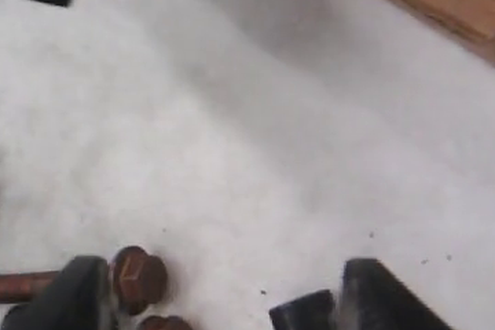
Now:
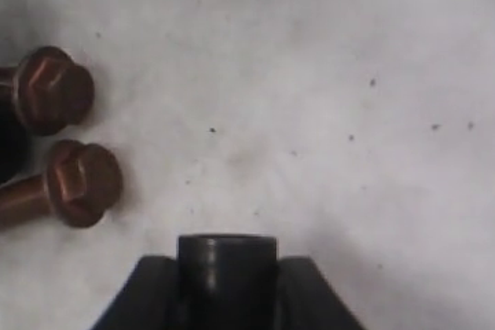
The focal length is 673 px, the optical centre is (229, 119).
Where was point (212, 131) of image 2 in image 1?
[262, 293]
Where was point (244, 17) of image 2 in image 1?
[269, 201]
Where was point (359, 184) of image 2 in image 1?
hidden
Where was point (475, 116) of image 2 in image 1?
[450, 250]
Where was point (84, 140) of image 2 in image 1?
[165, 314]
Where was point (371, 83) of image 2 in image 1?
[371, 235]
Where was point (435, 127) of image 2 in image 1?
[424, 262]
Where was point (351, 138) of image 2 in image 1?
hidden
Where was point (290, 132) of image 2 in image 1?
[319, 283]
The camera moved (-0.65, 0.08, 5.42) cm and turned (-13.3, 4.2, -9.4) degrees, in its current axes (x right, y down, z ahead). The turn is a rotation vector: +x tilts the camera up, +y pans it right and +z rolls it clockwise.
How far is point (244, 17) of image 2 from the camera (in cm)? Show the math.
In image 1: (269, 201)
Lens distortion: small
With the camera's turn undone = (269, 201) rotated by (13.3, -4.2, 9.4) degrees = (219, 46)
Shift in y = 46 − 17 = 29 px
Pixels from centre = 46 − 119 = -73 px
Depth = (focal length × move down − pixels from centre × move ahead) ÷ shift = (673 × 0.08 − (-73) × 5.42) ÷ 29 = (53.84 − (-395.66)) ÷ 29 = 449.5 ÷ 29 = 15.5 cm
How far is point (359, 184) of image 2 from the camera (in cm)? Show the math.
In image 1: hidden, so can't triangulate
Estimated depth ≈ 14.6 cm
